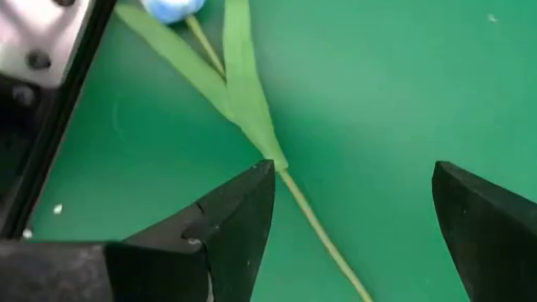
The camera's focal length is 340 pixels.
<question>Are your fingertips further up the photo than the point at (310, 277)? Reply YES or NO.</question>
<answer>YES</answer>
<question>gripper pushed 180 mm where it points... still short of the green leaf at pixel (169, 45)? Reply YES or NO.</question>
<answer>NO</answer>
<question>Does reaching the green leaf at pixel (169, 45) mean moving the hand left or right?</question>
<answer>Left</answer>
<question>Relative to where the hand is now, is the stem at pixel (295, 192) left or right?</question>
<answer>Left</answer>
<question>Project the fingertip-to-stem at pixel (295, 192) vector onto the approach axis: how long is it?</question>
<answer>Around 95 mm</answer>
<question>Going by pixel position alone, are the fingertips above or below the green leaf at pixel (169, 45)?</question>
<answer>Below</answer>
